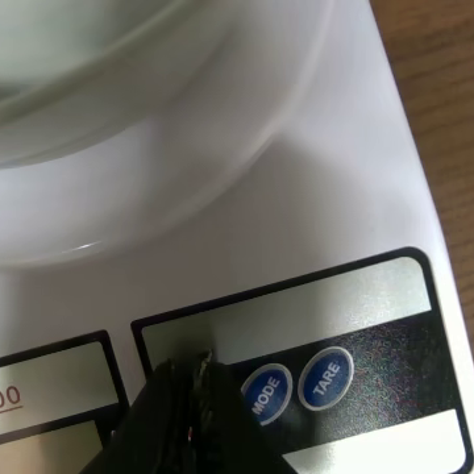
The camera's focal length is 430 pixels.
Query: Teleop here, how wide is the TARE button at [329, 368] so I can set the jaws? Tell me briefly.
Result: 11mm wide.
Query: Quick question, how long is the TARE button at [329, 368]? Tell me briefly.
Result: About 15mm, I think.
Query: Give me the range from the camera to the TARE button at [329, 368]. Tell me briefly.
Result: Close to 97mm.
